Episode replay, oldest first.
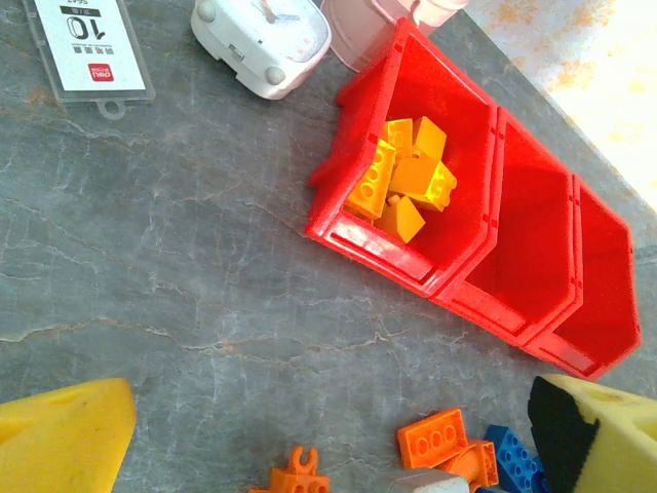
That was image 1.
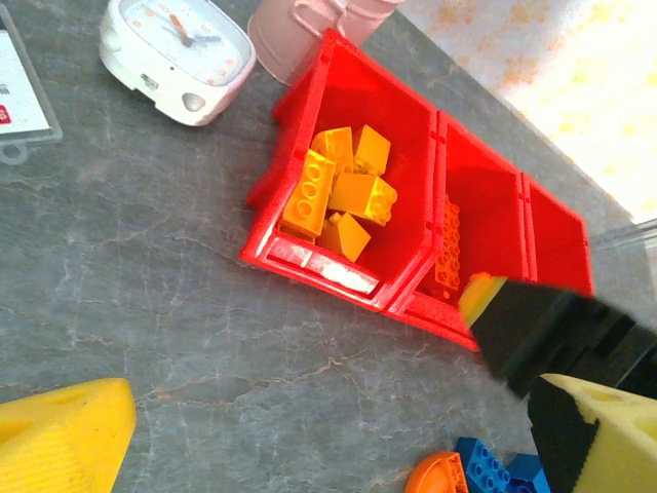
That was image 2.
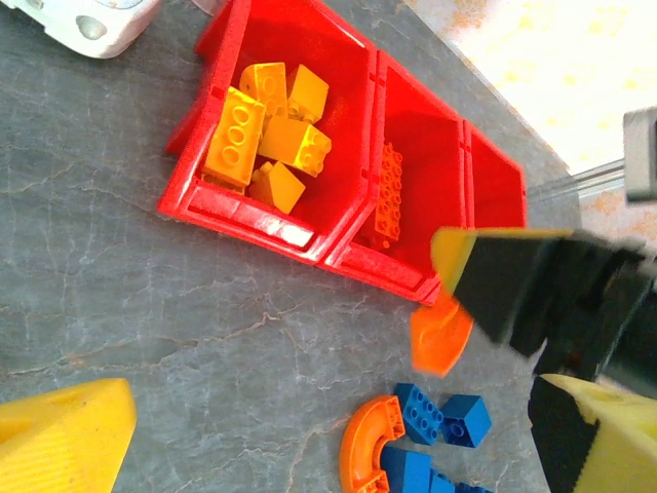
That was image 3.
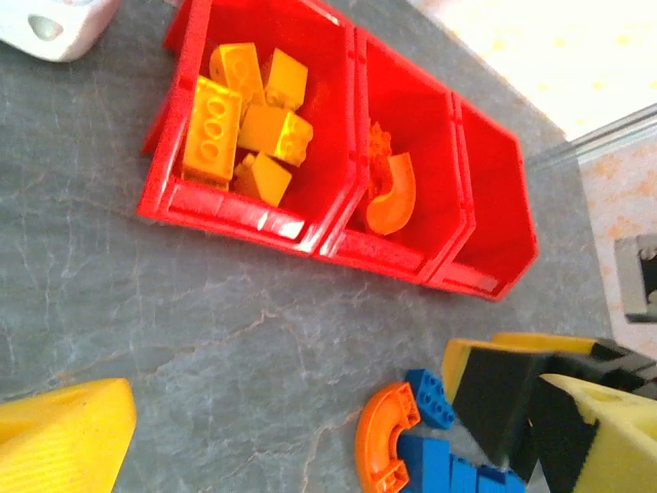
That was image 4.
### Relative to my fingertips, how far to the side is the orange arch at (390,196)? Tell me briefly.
For the orange arch at (390,196): 52 mm right.

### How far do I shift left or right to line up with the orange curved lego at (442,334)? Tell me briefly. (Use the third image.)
Probably 66 mm right.

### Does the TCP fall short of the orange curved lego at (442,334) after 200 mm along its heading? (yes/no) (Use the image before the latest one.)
no

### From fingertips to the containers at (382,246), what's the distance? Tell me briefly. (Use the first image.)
About 207 mm straight-line.

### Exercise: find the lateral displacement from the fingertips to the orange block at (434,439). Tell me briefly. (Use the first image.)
Something like 84 mm right.

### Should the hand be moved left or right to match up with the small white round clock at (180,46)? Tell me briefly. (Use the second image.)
Left.

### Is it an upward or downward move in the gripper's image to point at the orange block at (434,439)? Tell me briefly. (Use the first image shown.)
In the picture, down.

